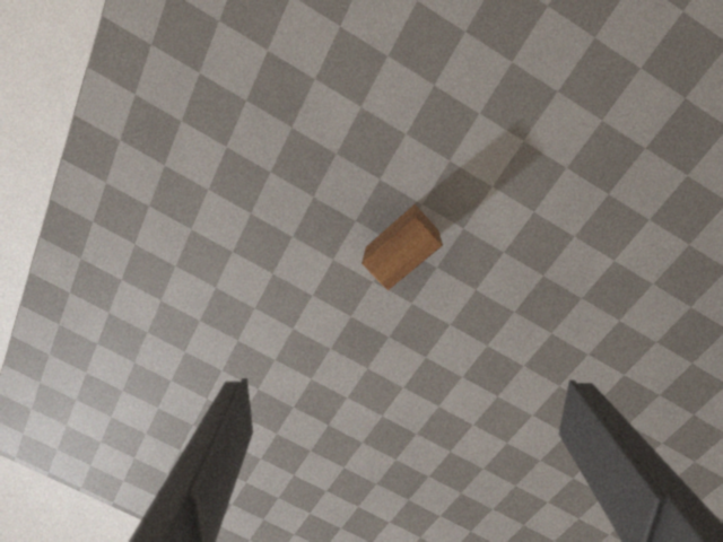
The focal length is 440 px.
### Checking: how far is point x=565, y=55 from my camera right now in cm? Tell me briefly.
24.0 cm from the camera.

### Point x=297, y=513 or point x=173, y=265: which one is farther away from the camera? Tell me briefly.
Point x=297, y=513.

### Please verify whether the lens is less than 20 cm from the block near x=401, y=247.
no

